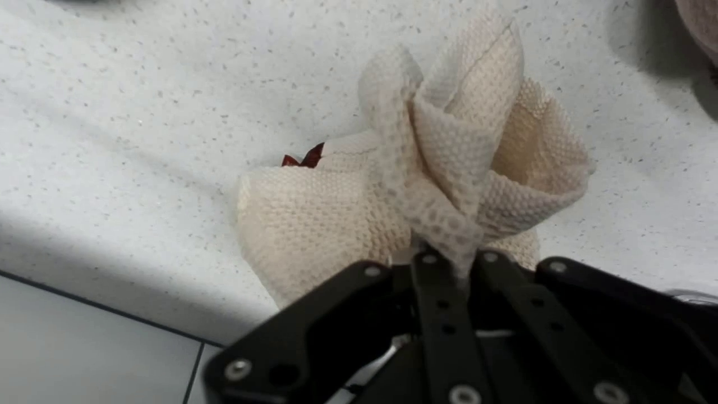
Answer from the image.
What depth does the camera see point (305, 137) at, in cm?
Around 26.4 centimeters.
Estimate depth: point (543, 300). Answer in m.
Its depth is about 0.098 meters.
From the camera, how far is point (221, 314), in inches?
Close to 15.1 inches.
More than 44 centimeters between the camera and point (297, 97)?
no
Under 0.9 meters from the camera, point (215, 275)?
yes
